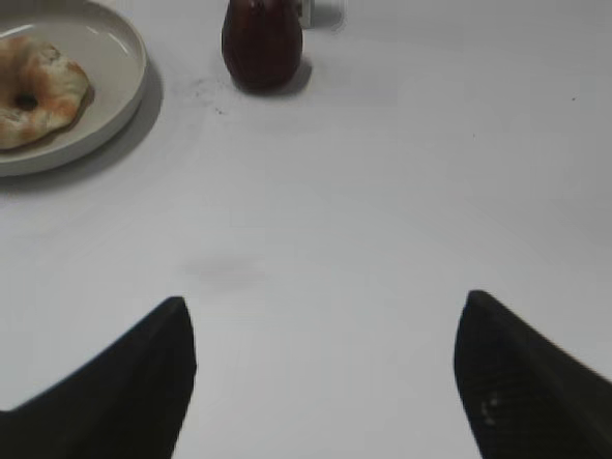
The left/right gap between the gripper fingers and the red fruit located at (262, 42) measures 2 inches to the left.
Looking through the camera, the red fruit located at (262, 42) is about 18 inches away.
